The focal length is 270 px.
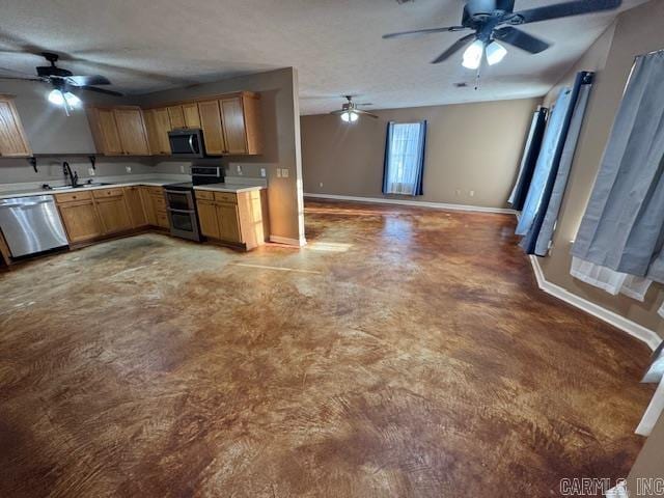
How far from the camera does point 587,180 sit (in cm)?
260

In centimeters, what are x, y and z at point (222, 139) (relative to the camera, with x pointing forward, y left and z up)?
(418, 169, 169)

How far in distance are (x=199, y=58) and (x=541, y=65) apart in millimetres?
4336

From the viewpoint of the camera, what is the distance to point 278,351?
213cm

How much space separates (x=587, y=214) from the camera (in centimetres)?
244

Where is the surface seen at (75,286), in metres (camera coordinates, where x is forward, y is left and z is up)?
(3.16, 3.00, -0.44)

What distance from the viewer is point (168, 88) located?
4762 mm

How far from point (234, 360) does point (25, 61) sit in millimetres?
4322

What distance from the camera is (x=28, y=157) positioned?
4.19m

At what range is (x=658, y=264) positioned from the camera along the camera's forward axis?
2.03 metres

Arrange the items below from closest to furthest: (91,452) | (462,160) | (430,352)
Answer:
(91,452) < (430,352) < (462,160)

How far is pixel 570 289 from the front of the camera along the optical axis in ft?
9.21

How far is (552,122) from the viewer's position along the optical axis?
11.9 feet

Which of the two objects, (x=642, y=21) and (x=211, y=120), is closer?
(x=642, y=21)

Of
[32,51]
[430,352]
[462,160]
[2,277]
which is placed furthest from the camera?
[462,160]

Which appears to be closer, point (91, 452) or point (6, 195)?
point (91, 452)

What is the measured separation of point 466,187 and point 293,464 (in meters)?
6.99

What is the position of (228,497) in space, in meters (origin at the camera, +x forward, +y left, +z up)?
(1.22, 0.47, -1.12)

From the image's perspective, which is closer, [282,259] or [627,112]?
[627,112]

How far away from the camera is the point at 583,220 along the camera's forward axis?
2471mm

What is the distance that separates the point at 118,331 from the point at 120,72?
140 inches

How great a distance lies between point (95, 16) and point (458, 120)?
665 centimetres

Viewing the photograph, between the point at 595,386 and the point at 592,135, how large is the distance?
2.24m
